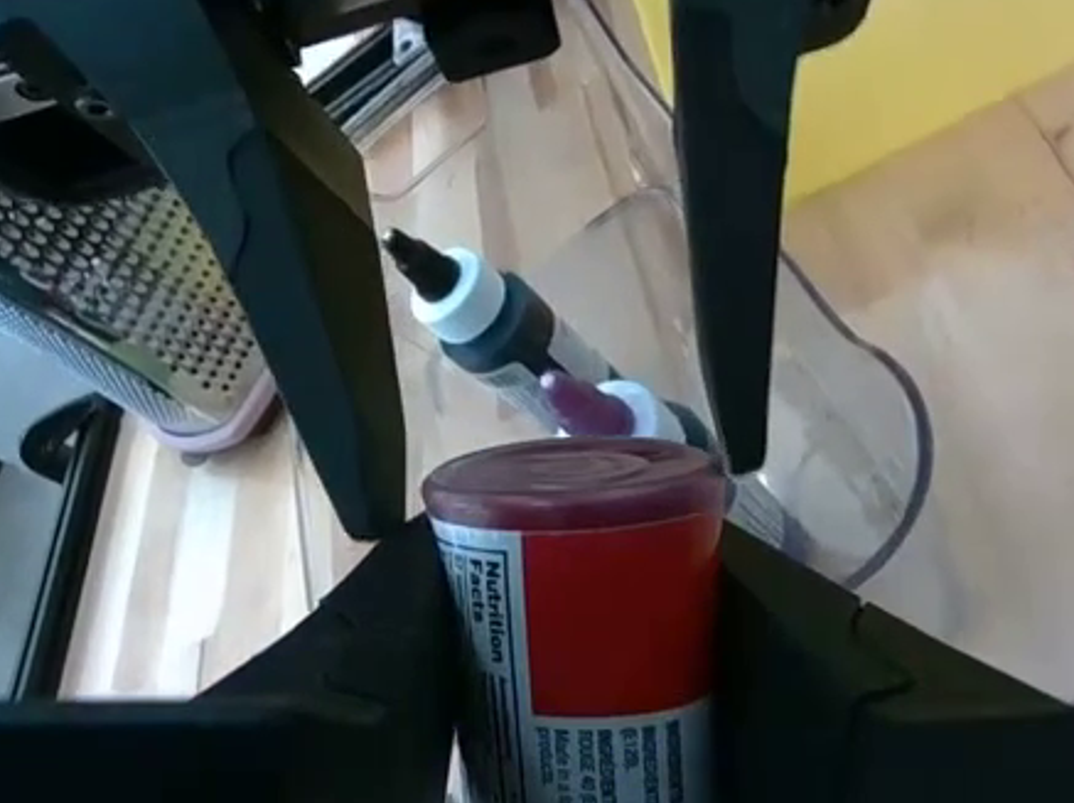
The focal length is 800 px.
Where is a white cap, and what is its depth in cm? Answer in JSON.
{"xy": [460, 313], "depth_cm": 24.0}
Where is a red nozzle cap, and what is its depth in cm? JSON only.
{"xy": [593, 413], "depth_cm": 17.8}
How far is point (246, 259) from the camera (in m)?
0.10
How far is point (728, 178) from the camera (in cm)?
8.6
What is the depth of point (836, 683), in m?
0.06
